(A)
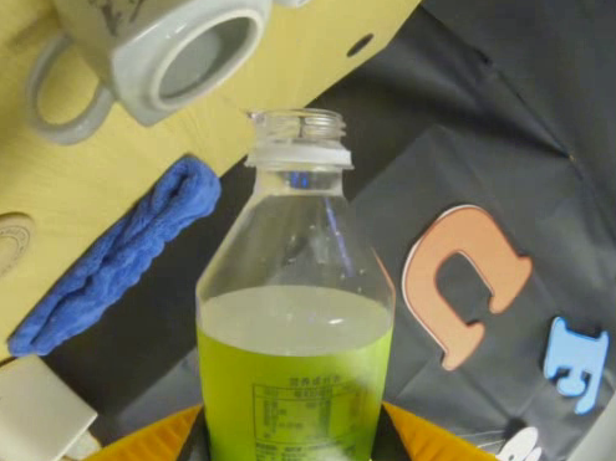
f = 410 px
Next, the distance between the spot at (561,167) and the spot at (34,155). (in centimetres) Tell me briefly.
They're about 109.7 cm apart.

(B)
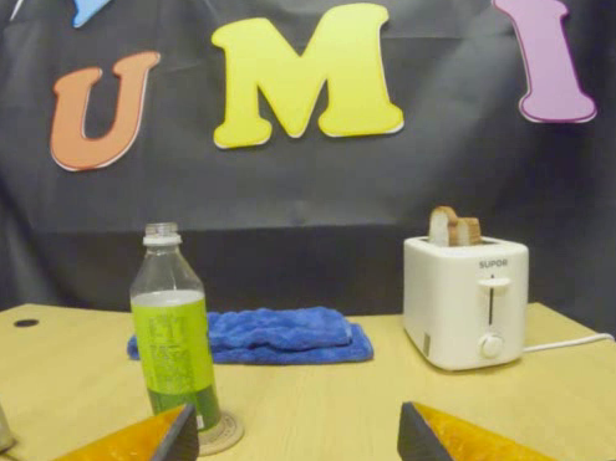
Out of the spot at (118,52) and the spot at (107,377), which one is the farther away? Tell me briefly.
That would be the spot at (118,52).

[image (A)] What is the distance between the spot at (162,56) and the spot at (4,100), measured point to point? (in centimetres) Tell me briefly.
It comes to 10.8 cm.

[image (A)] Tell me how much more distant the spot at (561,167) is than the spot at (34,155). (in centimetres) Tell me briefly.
By about 68.5 cm.

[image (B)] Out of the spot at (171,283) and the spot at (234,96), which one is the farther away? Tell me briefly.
The spot at (234,96).

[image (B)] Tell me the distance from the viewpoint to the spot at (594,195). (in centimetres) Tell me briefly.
I'd estimate 57.3 cm.

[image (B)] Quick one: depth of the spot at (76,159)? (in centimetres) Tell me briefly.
Roughly 81.7 cm from the viewpoint.

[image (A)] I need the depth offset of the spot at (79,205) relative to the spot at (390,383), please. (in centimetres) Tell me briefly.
I'd say -39.1 cm.

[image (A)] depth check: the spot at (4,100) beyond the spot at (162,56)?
Yes

